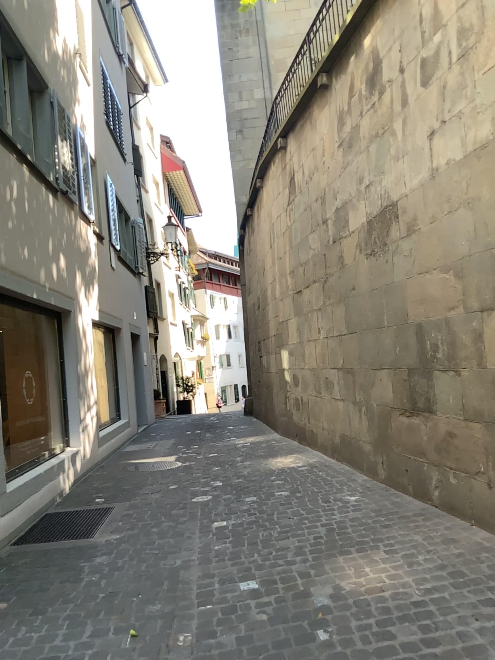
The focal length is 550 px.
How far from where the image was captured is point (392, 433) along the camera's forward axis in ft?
15.2

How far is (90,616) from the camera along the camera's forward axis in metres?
2.88

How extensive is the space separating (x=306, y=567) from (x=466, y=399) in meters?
1.47

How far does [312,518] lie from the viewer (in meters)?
4.06

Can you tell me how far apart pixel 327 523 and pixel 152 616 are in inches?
59.5

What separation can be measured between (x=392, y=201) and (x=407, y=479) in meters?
2.24

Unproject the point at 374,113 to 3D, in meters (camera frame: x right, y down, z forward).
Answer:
(1.08, -1.84, 4.72)

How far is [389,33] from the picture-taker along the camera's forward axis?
4395 mm

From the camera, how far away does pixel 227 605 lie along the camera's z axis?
2.86 metres

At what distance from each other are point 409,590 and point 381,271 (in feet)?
8.90

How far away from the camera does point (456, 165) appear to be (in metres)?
3.54

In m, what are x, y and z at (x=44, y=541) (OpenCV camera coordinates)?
(-1.54, 1.61, 4.15)

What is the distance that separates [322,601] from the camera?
2.77 m

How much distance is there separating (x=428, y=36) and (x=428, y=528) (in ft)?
10.9

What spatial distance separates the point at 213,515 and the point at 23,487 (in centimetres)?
167

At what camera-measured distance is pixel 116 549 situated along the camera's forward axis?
12.7ft

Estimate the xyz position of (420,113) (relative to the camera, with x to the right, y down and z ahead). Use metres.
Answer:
(1.23, -1.54, 3.94)

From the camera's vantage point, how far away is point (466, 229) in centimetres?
347
